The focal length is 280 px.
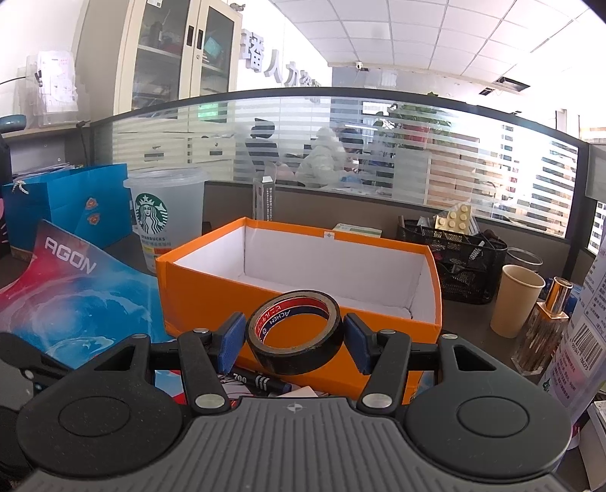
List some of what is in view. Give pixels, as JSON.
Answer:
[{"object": "orange box", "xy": [265, 299]}]

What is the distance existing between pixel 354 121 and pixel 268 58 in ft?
8.249

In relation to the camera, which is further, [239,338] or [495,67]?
[495,67]

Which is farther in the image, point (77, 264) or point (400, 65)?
point (400, 65)

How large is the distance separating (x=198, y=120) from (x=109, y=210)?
1.022ft

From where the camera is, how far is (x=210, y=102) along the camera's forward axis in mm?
600

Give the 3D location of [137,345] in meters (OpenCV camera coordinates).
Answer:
(-0.052, 0.031, 0.075)

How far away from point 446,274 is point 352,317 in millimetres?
383

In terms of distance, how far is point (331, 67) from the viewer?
4.207 metres

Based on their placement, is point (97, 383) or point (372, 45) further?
point (372, 45)

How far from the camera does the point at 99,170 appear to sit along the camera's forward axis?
1.666 feet

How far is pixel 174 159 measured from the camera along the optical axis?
689mm

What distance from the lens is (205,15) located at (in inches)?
39.05

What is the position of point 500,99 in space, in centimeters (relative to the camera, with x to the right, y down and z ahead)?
(359.8, -265.8, 369.2)

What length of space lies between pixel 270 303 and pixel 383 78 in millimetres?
5248

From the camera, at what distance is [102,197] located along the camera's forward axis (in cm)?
53.1

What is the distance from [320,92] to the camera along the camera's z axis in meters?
0.516

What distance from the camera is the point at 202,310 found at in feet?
0.865
